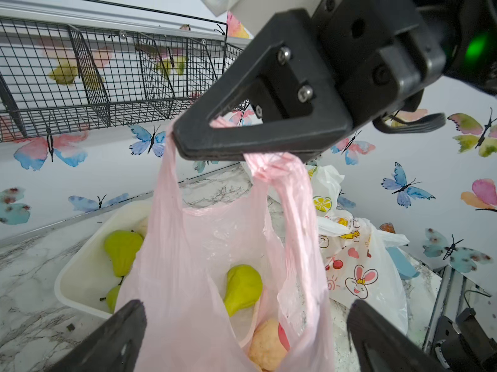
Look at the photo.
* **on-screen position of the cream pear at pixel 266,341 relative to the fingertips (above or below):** below
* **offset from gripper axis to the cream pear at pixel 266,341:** right 4 centimeters, then down 28 centimeters
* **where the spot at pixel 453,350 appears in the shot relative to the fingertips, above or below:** below
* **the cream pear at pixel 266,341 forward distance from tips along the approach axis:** 14 centimeters
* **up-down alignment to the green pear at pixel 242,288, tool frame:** down 24 centimeters
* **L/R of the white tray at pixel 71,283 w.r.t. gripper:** left
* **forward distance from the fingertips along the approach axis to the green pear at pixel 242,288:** 21 centimeters
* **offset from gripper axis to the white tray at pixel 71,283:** left 32 centimeters, then down 23 centimeters
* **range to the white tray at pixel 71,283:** 39 centimeters
